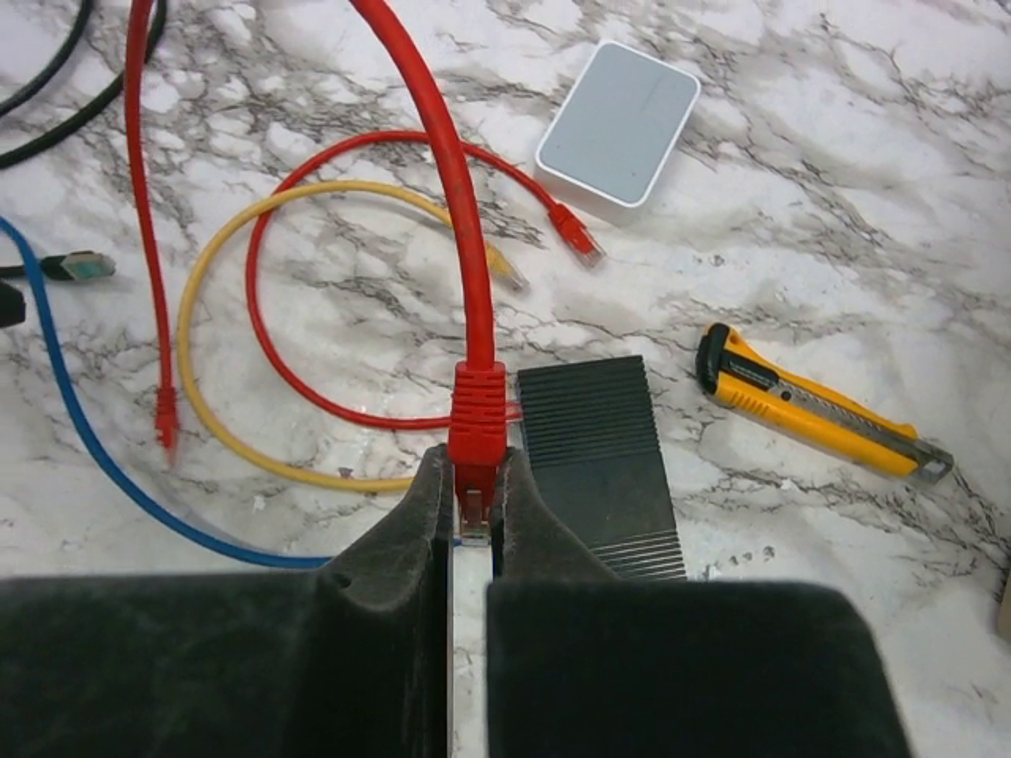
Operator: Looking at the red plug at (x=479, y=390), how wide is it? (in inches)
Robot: It's about 0.5in across.
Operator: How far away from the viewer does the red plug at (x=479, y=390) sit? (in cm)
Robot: The red plug at (x=479, y=390) sits about 13.4cm away.
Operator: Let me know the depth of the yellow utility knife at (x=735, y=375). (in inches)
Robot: I'd say 12.9in.
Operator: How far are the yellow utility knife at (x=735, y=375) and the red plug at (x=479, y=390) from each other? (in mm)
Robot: Roughly 230mm in a straight line.
